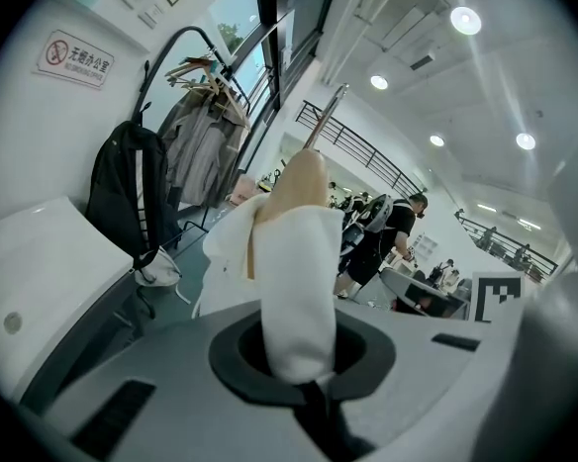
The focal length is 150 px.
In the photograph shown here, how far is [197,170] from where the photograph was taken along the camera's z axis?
0.927 metres

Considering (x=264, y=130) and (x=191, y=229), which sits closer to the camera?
(x=191, y=229)

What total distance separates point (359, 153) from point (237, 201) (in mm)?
4683

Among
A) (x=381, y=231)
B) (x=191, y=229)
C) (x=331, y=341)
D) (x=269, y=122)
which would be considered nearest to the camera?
(x=331, y=341)

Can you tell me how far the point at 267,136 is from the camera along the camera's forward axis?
11.347ft

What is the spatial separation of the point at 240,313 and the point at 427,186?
8107mm

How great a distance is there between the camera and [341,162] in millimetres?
4924

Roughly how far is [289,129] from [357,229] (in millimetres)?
4467

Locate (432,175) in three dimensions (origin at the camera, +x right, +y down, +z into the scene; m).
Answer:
(6.267, -2.380, 4.698)

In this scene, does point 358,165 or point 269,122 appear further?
point 358,165

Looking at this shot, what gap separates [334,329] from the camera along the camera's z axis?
0.068m

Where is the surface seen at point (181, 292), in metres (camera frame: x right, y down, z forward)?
(-0.858, 0.496, 1.023)

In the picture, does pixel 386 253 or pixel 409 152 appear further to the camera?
pixel 409 152

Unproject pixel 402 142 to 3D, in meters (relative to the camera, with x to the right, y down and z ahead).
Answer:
(4.393, -3.413, 4.358)

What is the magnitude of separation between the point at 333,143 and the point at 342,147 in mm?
418

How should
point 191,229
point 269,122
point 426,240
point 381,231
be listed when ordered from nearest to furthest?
point 381,231 → point 191,229 → point 269,122 → point 426,240

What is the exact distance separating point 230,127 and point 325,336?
1177 mm

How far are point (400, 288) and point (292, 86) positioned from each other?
472.9 cm

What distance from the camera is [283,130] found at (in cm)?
379.3

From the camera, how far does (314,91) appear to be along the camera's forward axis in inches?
151.02

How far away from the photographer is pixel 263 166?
13.752ft

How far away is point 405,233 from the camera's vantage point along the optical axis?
4.078 feet

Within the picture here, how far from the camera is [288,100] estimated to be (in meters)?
3.107
